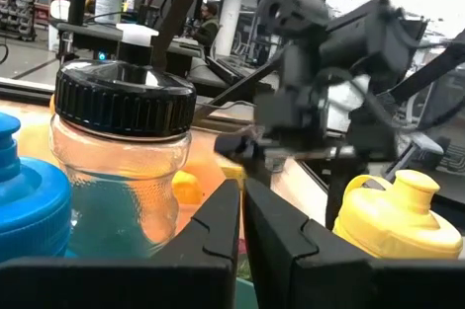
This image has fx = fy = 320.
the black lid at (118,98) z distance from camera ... 132 millimetres.
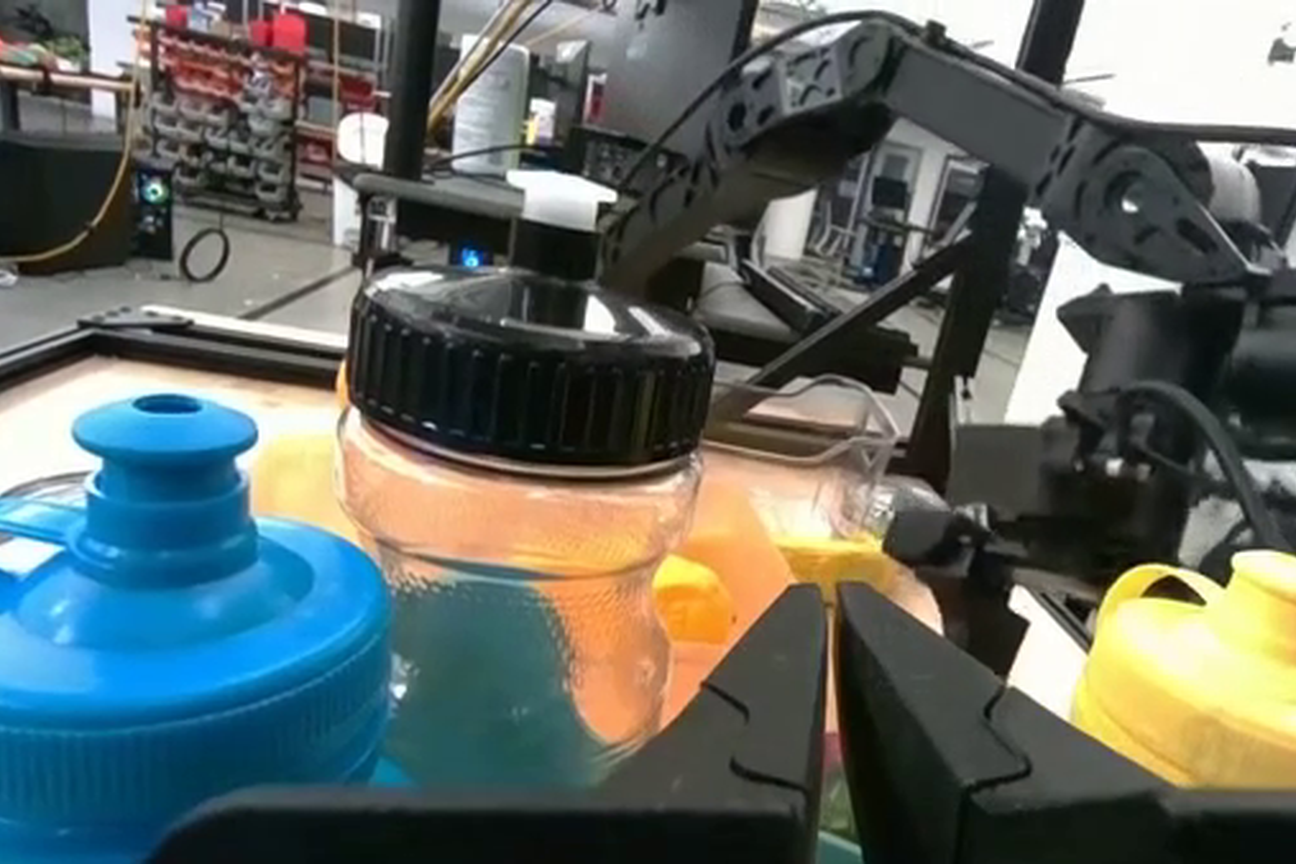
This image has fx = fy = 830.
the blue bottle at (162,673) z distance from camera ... 85 millimetres.
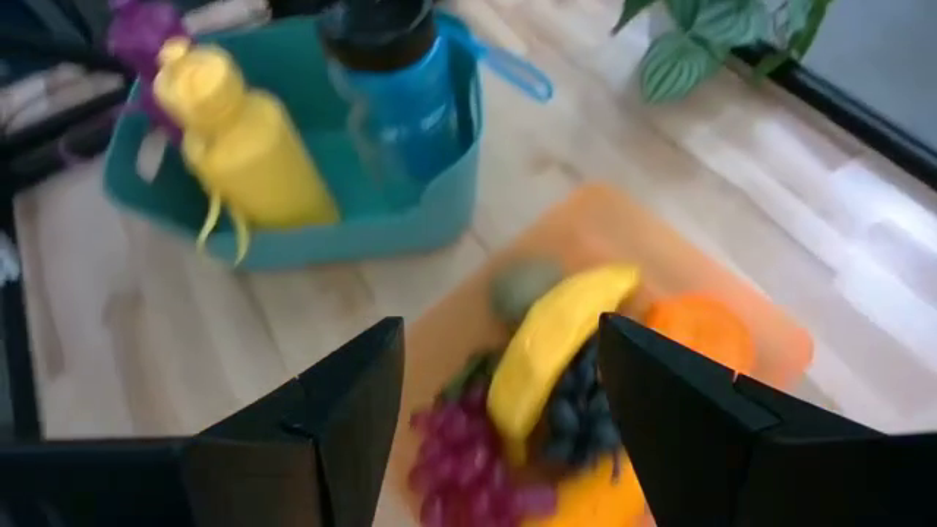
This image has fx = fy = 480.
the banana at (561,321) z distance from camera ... 294 millimetres.
